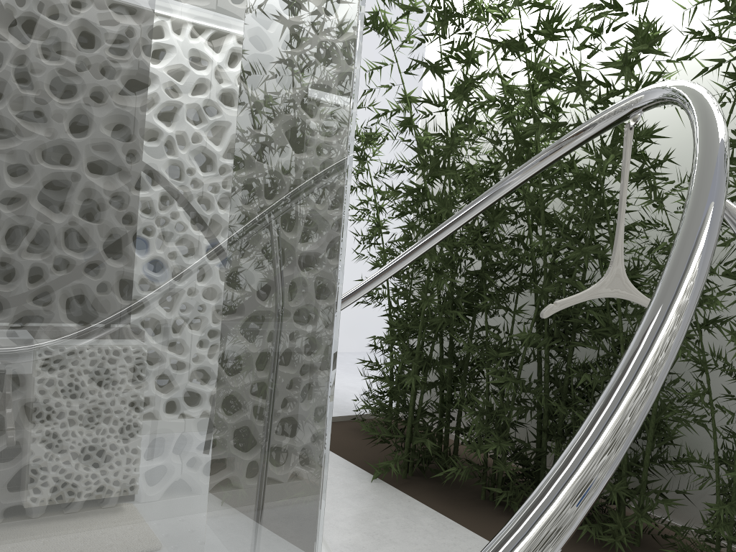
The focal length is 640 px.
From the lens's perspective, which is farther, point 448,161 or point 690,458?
point 448,161

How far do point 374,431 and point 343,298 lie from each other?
1.70 metres

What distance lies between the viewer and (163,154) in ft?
4.57

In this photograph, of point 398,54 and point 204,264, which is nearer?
point 204,264

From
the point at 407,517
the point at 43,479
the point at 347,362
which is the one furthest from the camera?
the point at 347,362

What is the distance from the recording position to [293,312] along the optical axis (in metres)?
1.59

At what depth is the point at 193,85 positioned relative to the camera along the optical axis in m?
1.42

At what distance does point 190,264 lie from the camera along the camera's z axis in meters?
1.44

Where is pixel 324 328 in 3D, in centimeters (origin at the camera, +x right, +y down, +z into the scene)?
(-11, 13, 165)

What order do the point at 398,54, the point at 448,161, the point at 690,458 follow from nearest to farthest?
the point at 690,458
the point at 448,161
the point at 398,54

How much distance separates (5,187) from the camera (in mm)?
1228

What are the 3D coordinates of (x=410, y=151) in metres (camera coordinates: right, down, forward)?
(0.69, -2.04, 10.42)

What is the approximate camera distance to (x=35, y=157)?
1.25 m

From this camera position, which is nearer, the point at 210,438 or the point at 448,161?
the point at 210,438

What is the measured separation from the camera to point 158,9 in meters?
1.37

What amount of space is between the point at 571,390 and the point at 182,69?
3.22 metres

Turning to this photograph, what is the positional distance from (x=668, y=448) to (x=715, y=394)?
1.49ft

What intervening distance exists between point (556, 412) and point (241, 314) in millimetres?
2789

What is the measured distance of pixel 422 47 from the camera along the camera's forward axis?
10.4 meters

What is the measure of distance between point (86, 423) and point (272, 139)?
29.8 inches

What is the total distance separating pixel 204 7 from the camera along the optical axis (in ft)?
4.66

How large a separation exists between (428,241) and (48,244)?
5.35 feet

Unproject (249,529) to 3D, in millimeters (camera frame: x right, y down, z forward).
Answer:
(-292, 622, 1565)
